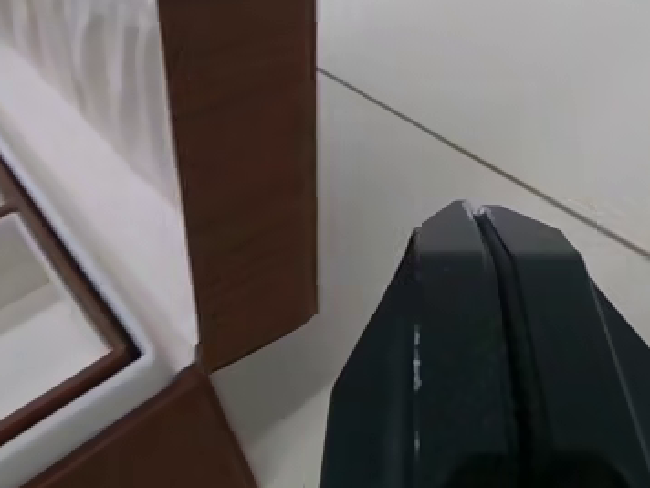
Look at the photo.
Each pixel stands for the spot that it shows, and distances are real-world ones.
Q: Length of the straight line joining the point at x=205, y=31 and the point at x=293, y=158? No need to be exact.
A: 3 cm
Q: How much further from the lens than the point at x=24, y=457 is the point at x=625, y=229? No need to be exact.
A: 8 cm
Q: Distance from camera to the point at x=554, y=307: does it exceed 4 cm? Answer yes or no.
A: Yes
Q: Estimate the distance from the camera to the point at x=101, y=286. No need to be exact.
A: 16 cm
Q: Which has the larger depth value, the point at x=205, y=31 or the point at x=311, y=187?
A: The point at x=311, y=187
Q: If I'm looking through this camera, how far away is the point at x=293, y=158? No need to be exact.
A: 13 cm
